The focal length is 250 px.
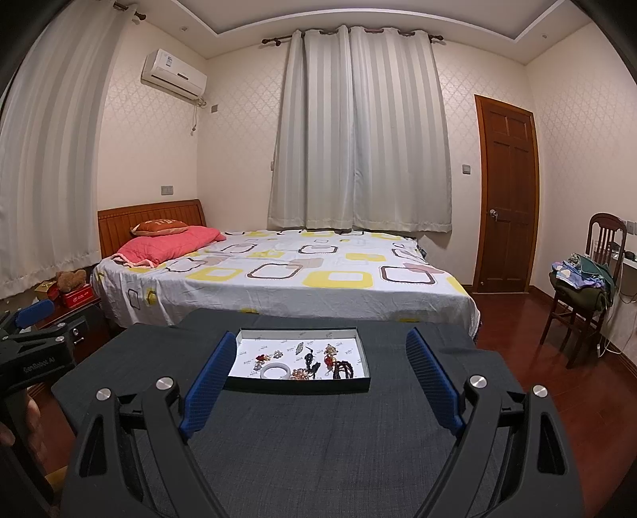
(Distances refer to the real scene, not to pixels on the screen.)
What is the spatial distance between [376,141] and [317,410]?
206.5 cm

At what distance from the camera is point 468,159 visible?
1.83 m

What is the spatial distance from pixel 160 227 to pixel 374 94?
2.08m

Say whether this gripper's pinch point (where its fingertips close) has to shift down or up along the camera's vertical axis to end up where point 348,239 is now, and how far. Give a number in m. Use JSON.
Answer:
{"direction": "up", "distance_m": 0.258}

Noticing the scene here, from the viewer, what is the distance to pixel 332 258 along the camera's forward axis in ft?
4.10

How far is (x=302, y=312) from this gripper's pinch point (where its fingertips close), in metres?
0.72

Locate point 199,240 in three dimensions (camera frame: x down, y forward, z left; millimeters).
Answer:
(-208, 1648, 907)

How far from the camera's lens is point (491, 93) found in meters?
1.56

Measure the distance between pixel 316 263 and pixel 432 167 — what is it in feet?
4.93

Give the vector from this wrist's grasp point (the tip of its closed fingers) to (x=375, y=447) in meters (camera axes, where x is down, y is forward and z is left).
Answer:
(0.257, 0.185, -0.088)

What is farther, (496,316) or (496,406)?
(496,316)

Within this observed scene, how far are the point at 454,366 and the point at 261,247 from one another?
1.57 metres

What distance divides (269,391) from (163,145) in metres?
2.34

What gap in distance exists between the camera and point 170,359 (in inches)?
20.66

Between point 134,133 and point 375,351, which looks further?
point 134,133

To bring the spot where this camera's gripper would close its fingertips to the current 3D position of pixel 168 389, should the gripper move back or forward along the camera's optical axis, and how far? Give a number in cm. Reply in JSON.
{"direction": "back", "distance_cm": 6.1}

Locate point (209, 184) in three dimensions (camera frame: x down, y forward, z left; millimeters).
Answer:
(-899, 2307, 1199)

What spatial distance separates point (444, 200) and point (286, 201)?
4.727 ft

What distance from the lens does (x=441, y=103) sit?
1.67 m

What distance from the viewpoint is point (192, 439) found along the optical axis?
0.31 meters

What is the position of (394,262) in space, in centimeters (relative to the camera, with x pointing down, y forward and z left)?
(-2.8, 116.0, -35.9)

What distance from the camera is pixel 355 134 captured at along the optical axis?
1.90m

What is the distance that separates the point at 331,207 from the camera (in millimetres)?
2110

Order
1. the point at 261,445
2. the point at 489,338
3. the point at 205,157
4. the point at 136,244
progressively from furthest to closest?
the point at 205,157 > the point at 489,338 > the point at 136,244 > the point at 261,445

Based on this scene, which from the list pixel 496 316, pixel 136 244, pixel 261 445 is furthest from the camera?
pixel 496 316

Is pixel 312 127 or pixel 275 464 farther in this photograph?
pixel 312 127

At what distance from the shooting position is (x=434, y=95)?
1.66m
